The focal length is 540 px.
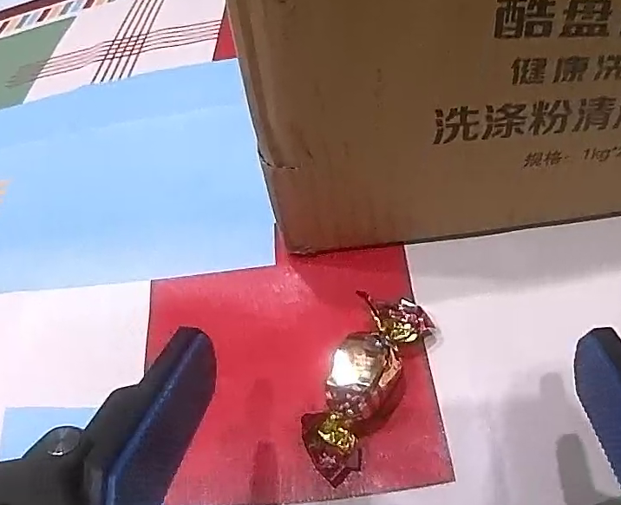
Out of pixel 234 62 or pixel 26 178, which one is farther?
pixel 234 62

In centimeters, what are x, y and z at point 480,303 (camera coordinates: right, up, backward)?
(5.8, -1.8, -17.6)

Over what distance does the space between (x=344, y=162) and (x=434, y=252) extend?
0.180 ft

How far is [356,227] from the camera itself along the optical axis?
18.2 centimetres

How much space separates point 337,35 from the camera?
0.124 metres

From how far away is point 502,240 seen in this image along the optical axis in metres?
0.189

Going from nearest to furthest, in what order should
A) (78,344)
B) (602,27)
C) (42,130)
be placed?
(602,27) < (78,344) < (42,130)

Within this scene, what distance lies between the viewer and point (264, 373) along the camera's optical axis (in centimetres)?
17.2

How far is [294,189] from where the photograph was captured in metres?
0.166

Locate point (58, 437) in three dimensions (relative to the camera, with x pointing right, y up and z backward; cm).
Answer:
(-4.2, -3.1, -7.8)

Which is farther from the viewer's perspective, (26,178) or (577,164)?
(26,178)

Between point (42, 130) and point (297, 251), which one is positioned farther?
point (42, 130)

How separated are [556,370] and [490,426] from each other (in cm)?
2.9

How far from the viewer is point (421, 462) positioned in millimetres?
147

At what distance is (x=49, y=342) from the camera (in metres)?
0.190

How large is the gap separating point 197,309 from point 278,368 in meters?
0.039

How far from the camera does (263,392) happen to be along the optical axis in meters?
0.168

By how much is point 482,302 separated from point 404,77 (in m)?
0.084

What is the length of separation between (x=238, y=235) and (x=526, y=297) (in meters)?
0.111

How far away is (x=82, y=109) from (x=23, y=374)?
0.166m

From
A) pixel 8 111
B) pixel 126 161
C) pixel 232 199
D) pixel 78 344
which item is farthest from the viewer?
pixel 8 111

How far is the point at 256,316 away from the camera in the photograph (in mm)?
186

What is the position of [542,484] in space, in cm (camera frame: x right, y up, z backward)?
(6.4, -7.0, -13.5)
